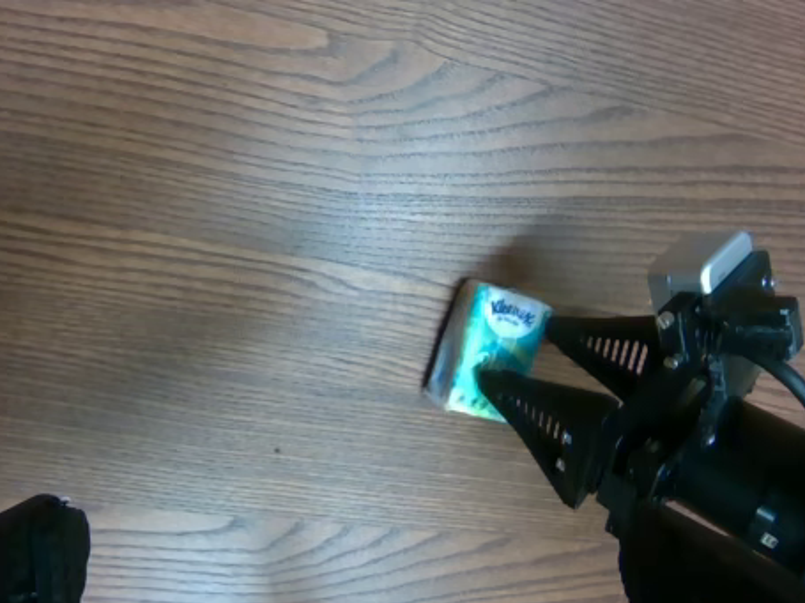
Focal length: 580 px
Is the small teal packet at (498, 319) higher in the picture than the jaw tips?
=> Yes
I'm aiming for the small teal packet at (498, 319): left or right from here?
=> Right
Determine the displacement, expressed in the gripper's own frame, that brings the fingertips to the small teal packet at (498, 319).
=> Right: 8.4 cm, down: 6.9 cm, forward: 22.0 cm
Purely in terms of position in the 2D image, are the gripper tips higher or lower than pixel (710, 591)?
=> Higher
